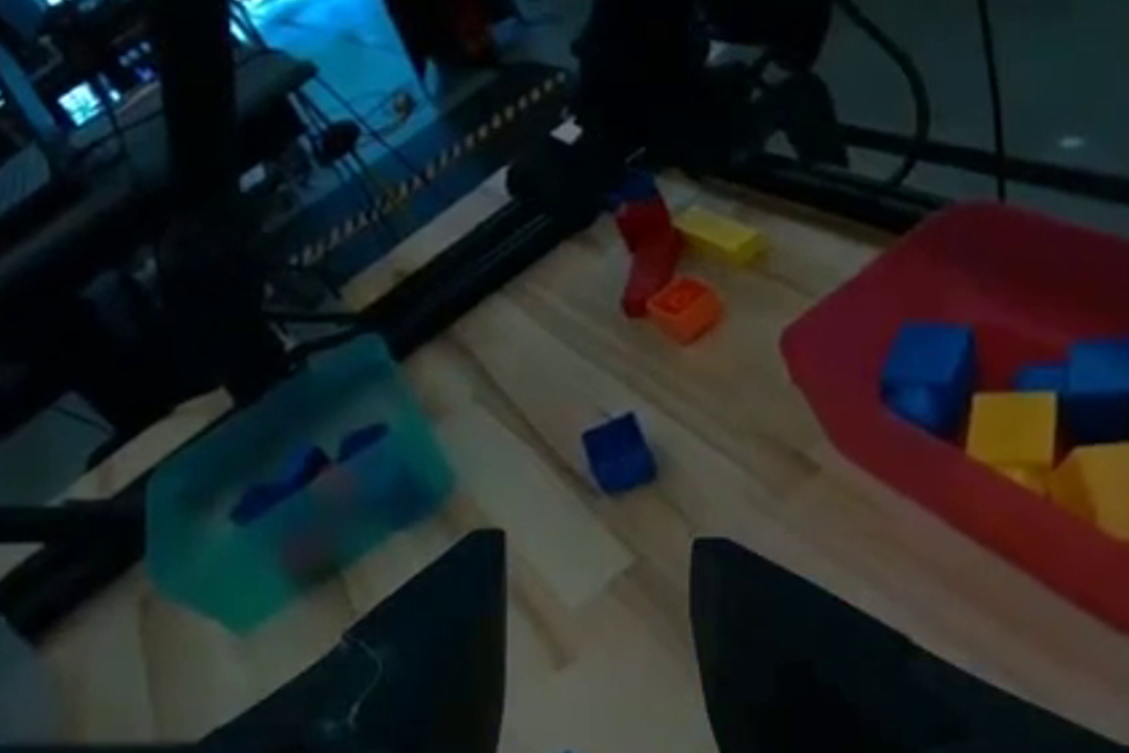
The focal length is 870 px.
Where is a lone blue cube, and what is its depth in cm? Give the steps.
Position in the image: (615, 455)
Opposite edges: (603, 421), (633, 490)
Span in pixels = sqrt((633 - 603)**2 + (490 - 421)**2) = 75 px
True span ~ 4.1 cm
Distance from the camera = focal length * true span / span in pixels = 870 * 4.1 / 75 = 47.6 cm
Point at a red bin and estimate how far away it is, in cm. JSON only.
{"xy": [1052, 455], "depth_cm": 33.2}
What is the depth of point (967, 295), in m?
0.425
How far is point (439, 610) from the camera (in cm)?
8.1
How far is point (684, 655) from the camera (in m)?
0.381
